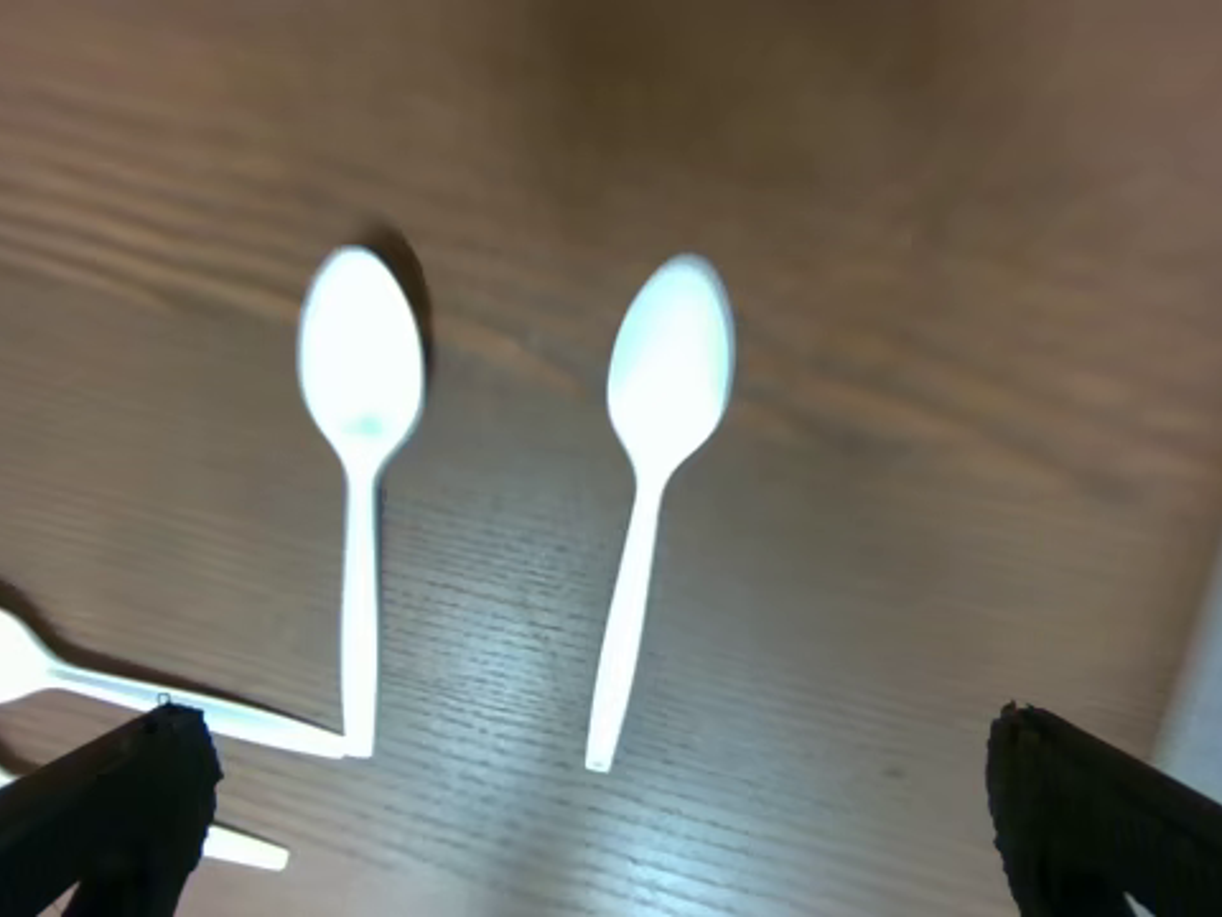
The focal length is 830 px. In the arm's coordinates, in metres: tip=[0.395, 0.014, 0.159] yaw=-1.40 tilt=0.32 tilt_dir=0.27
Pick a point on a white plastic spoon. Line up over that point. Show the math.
White plastic spoon: at (362, 370)
Going straight down, the gripper lands at: (608, 491)
Error right in the picture ≈ -0.077 m
Error up in the picture ≈ 0.038 m
Picture right, in the arm's axes = (cos(yaw), sin(yaw)) = (cos(-1.40), sin(-1.40)) = (0.170, -0.985)
Picture up, in the arm's axes = (-sin(yaw), cos(yaw)) = (0.985, 0.170)
Move = error right × picture right + error up × picture up = -0.077 × (0.170, -0.985) + 0.038 × (0.985, 0.170) = (0.024, 0.082) m
New position = tip + move = (0.395, 0.014) + (0.024, 0.082) = (0.419, 0.096) m
Length of the move = √(0.024² + 0.082²) = 0.085 m
Lined up before moving (within 0.02 m)? 0.085 ≥ 0.02, so no
